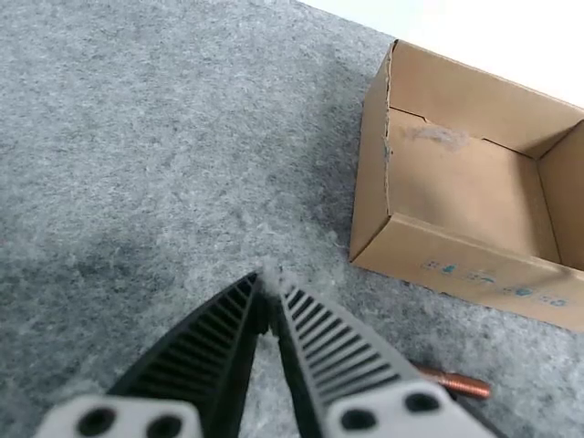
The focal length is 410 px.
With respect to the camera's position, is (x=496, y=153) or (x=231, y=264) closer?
(x=231, y=264)

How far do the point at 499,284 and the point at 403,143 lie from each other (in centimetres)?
12.1

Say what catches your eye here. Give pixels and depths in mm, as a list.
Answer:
- cardboard box (455,264): 211 mm

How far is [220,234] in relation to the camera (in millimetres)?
217

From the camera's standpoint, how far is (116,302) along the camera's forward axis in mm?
185

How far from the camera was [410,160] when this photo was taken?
28.9 cm

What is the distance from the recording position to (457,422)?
2.70 inches

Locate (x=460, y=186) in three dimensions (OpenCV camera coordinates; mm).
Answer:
(118, -22, 288)

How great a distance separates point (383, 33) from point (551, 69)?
0.522ft

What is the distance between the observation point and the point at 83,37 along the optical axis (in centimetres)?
27.1

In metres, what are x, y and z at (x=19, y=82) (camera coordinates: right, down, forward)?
(-0.157, -0.078, 0.238)

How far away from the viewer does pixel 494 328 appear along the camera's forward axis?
23.2 cm

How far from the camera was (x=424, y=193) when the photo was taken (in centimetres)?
27.5

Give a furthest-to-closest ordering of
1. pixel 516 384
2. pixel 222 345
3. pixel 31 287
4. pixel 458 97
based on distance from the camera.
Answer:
pixel 458 97 → pixel 516 384 → pixel 31 287 → pixel 222 345

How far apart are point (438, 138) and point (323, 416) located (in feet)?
0.899

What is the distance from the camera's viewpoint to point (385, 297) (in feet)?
0.730

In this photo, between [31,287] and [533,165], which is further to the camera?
[533,165]

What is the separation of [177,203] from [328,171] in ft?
0.322
